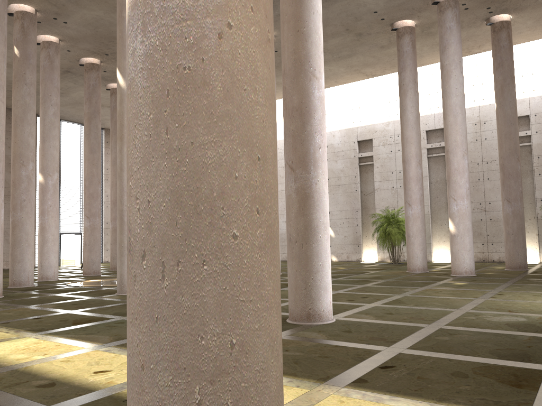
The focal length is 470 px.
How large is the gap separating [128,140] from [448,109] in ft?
55.7

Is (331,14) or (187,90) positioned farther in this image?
(331,14)

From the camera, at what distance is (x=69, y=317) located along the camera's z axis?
9650 mm

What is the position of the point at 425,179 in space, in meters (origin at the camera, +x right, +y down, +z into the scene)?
(8.63, -1.32, 26.26)

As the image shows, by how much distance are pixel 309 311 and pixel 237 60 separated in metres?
6.54

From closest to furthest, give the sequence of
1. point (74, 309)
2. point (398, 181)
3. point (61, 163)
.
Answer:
1. point (74, 309)
2. point (398, 181)
3. point (61, 163)

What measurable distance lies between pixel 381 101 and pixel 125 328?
2322 cm

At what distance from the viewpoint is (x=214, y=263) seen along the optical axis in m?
2.12

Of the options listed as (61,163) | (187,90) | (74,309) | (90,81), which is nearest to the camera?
(187,90)

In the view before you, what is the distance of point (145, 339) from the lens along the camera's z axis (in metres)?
2.16

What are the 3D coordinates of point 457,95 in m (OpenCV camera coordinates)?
(6.84, -3.96, 17.26)

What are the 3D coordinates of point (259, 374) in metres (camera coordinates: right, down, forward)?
(-0.05, 0.80, 2.19)

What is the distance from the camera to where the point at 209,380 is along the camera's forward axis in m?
2.07

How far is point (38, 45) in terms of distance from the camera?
2122cm

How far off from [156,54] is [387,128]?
87.8 feet

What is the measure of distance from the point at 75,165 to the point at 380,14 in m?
25.1

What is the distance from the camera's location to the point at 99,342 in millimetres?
7141

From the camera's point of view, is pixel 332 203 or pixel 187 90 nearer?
pixel 187 90

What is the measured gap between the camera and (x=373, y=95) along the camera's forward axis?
28.3m

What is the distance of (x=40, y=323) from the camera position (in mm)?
8957

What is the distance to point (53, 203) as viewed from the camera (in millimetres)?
19866

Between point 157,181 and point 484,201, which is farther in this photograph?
point 484,201

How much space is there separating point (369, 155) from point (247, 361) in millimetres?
27005
